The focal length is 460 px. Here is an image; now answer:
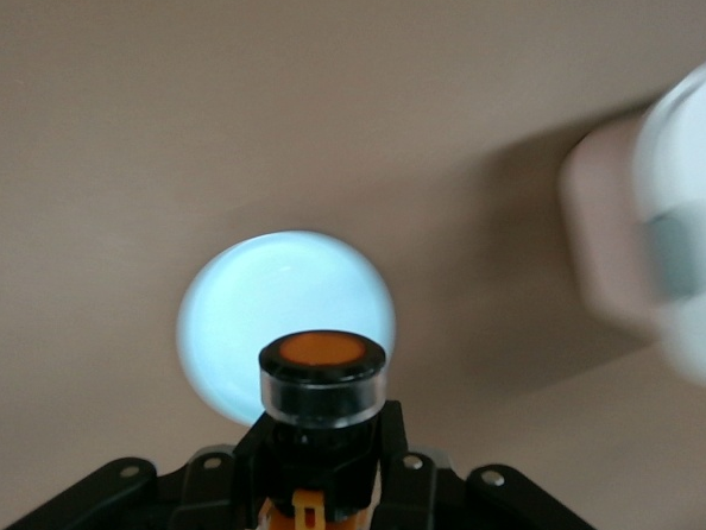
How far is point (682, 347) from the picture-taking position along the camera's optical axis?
0.343 meters

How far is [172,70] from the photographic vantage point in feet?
1.316

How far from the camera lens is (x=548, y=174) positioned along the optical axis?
460mm

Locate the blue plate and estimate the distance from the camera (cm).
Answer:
(244, 304), 42.3 cm

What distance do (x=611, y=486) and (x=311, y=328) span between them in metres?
0.395

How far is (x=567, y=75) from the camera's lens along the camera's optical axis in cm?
45.0

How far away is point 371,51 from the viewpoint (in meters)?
0.423

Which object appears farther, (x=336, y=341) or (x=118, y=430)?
(x=118, y=430)

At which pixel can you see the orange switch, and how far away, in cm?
(322, 383), 11.8 cm

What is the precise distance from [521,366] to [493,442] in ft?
0.287

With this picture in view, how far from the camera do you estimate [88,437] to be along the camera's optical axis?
0.428m

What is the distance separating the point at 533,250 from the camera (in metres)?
0.467

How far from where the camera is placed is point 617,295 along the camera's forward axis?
1.414 ft

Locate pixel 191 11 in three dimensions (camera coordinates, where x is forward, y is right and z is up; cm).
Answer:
(39.8, -13.9, 21.9)

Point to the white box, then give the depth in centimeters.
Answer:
[689, 251], 31.8 centimeters

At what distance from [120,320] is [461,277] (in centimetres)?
32.5

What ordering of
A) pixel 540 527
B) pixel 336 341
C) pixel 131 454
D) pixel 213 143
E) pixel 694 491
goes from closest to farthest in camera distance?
pixel 540 527 < pixel 336 341 < pixel 213 143 < pixel 131 454 < pixel 694 491

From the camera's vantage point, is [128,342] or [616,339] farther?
[616,339]

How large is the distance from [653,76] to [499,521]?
518 mm

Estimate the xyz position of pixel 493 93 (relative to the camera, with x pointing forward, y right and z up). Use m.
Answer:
(0.443, 0.136, 0.166)
